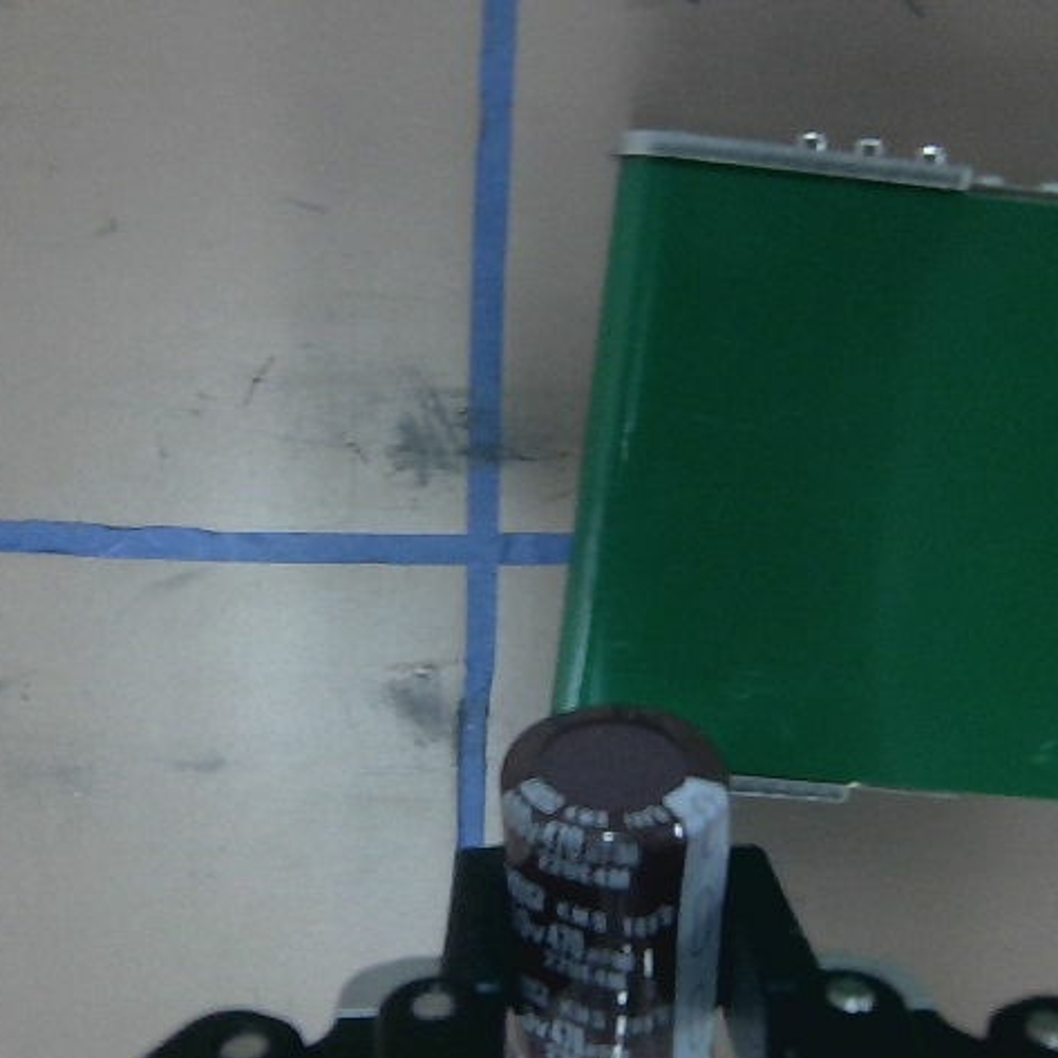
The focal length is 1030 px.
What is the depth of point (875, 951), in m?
0.367
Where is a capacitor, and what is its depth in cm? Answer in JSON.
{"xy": [613, 792], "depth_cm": 13.5}
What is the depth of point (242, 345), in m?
0.317
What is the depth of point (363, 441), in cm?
32.4
